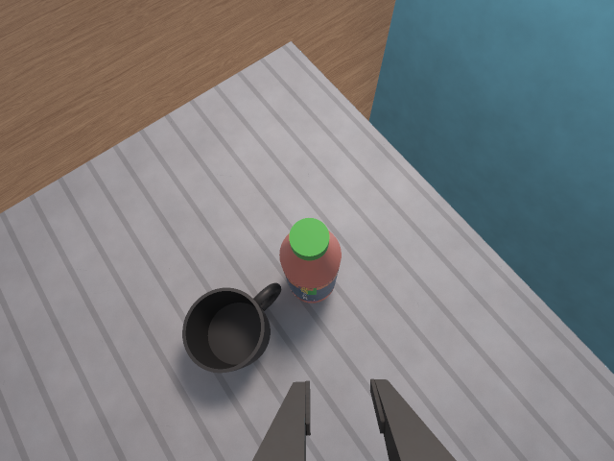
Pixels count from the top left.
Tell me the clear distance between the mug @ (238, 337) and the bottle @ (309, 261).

0.8 cm

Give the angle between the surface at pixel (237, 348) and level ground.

0 deg

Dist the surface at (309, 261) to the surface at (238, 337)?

16.6 cm

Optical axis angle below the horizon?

71 deg

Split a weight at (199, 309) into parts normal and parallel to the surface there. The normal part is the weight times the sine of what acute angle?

2 deg

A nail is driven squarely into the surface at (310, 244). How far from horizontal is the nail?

90 deg

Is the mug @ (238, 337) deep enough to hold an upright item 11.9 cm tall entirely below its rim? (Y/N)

N

